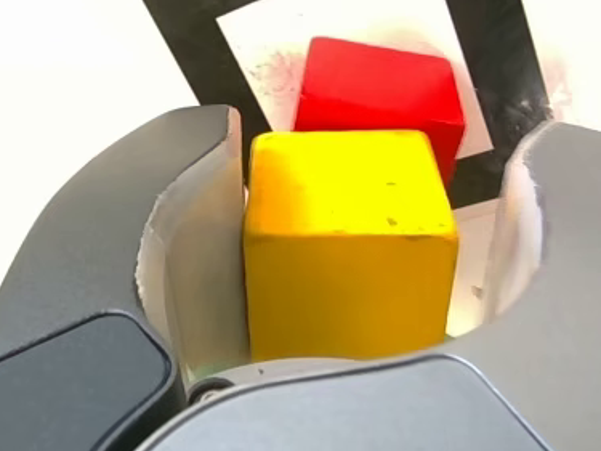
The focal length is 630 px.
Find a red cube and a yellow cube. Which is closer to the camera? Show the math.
Red cube: pixel (380, 90), depth ~ 15.7 cm
Yellow cube: pixel (348, 243), depth ~ 11.1 cm
Comparison: 11.1 < 15.7
Answer: yellow cube
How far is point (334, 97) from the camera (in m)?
0.153
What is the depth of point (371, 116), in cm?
15.1
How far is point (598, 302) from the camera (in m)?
0.065
